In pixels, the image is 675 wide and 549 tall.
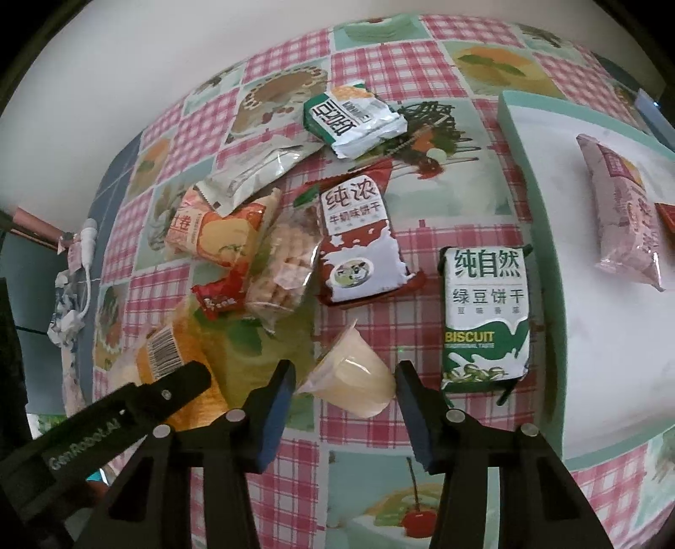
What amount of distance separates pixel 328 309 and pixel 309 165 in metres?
0.11

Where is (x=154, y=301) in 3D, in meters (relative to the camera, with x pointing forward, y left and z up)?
(0.204, 0.182, -0.003)

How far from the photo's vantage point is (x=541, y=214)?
101mm

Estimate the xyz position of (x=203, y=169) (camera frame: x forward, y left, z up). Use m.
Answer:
(0.222, 0.147, 0.135)

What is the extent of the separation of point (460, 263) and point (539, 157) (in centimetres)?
9.3

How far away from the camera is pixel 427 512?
4.04 inches

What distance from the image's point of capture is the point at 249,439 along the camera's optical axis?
0.07 m

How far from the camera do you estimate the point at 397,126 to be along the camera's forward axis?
0.15m

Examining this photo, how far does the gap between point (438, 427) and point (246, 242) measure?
138 millimetres

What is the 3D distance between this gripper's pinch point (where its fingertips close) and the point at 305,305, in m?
0.05

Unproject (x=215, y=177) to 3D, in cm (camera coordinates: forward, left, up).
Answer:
(16.4, 9.5, 9.1)

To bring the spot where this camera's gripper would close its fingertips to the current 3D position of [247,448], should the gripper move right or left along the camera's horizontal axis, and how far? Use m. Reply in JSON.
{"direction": "left", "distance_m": 0.029}

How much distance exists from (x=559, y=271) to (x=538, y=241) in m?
0.04

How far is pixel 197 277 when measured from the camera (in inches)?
7.42

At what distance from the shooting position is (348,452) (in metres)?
0.13

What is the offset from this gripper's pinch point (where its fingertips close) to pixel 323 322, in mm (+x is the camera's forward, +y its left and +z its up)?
(19, 12, 23)

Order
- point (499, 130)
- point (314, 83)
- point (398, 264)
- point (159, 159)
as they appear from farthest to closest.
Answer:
point (159, 159)
point (314, 83)
point (499, 130)
point (398, 264)

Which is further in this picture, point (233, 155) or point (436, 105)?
point (233, 155)

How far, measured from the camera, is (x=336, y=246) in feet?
0.42

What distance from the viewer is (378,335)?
0.14m

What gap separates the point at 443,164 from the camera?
0.14 meters

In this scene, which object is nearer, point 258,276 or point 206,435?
point 206,435

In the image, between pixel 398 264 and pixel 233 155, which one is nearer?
pixel 398 264

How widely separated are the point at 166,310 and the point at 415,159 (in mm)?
236

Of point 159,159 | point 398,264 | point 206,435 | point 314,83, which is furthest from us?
point 159,159

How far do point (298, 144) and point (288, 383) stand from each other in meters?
0.17

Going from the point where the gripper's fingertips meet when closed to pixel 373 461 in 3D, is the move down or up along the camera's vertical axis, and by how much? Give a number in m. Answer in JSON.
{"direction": "down", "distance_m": 0.054}
